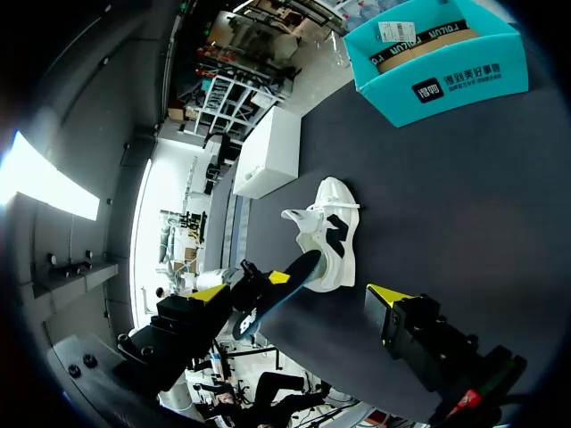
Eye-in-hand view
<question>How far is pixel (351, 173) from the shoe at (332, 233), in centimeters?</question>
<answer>Straight line: 18.3 cm.</answer>
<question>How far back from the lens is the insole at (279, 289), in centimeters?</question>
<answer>It's roughly 35.6 cm from the lens.</answer>
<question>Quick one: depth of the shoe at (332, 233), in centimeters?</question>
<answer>The camera is 40.6 cm from the shoe at (332, 233).</answer>
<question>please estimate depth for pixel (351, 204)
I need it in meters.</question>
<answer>I'd say 0.422 m.</answer>
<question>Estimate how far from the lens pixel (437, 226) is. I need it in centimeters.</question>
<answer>That's 27.7 cm.</answer>
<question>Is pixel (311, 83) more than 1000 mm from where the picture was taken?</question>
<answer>Yes</answer>
